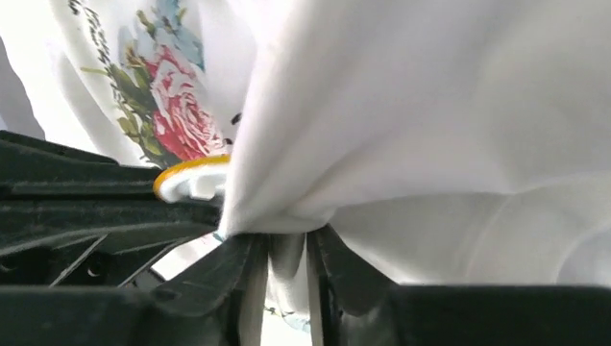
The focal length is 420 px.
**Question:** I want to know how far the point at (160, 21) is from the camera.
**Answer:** about 8.5 inches

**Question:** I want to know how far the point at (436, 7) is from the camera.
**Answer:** about 4.3 inches

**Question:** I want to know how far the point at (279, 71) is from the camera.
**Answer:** about 4.3 inches

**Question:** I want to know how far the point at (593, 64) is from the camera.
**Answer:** about 3.9 inches

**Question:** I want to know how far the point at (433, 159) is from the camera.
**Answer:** about 4.9 inches

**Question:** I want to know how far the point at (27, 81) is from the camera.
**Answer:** about 17.0 inches

